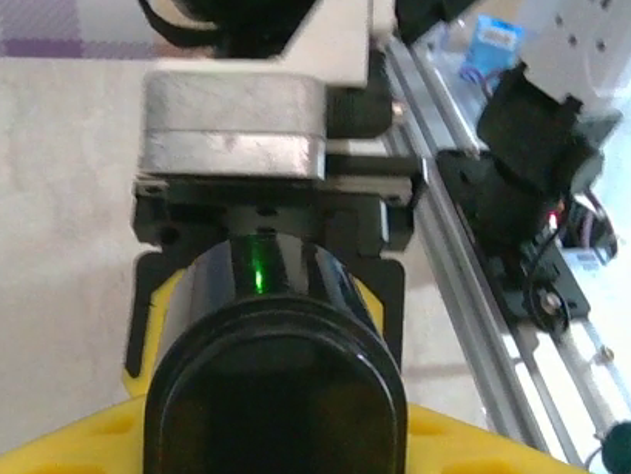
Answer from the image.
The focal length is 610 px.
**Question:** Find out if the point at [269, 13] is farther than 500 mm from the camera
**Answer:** No

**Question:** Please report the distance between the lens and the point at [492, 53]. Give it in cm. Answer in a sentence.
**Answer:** The z-distance from the camera to the point at [492, 53] is 65.3 cm.

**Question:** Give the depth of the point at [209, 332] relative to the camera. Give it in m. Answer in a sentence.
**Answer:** The point at [209, 332] has a depth from the camera of 0.065 m.

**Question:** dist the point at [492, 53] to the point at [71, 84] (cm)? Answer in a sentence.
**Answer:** A straight line from the point at [492, 53] to the point at [71, 84] would be 44.5 cm long.

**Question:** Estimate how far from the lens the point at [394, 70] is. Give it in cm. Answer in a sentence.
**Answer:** From the lens, the point at [394, 70] is about 70.8 cm away.

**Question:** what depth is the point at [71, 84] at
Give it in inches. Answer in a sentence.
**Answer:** The point at [71, 84] sits 23.6 in from the camera.

